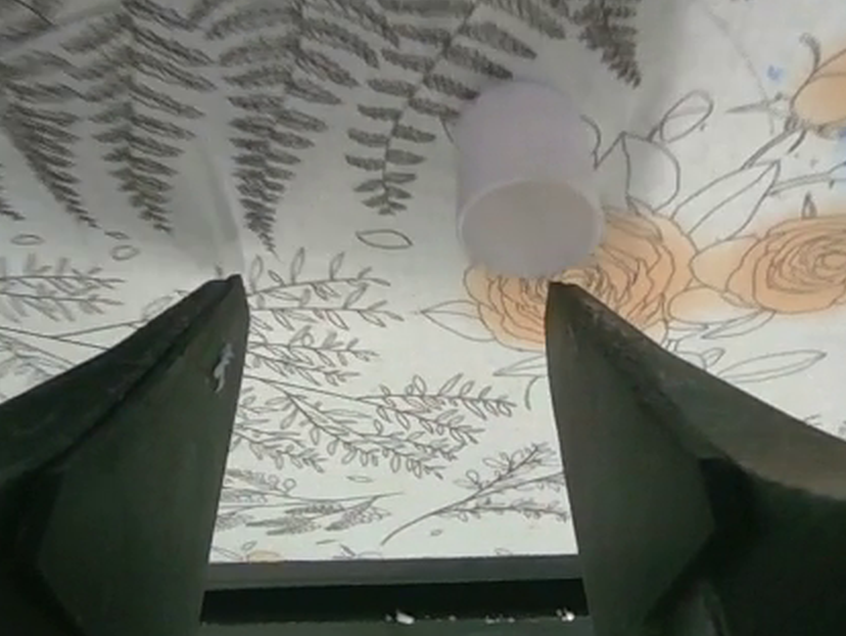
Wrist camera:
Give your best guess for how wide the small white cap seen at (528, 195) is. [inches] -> 0.7 in
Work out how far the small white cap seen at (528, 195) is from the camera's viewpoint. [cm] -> 12.0 cm
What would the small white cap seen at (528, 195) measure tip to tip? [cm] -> 2.9 cm
